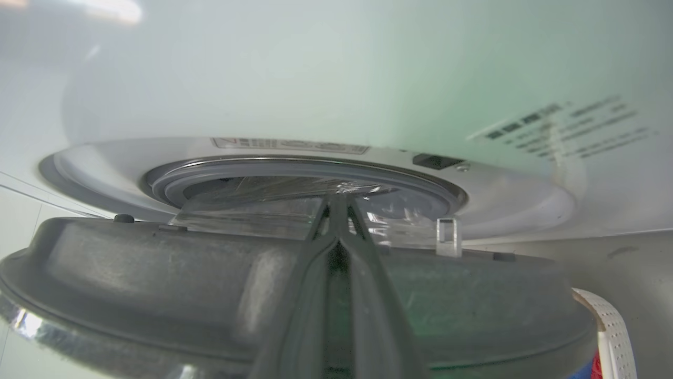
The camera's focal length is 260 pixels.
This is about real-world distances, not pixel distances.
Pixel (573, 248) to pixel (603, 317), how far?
0.170 m

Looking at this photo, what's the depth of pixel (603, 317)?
0.310 m

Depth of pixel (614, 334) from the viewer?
0.303 m

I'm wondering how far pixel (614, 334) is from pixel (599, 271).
0.155 m

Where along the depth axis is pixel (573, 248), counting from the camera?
0.447 m

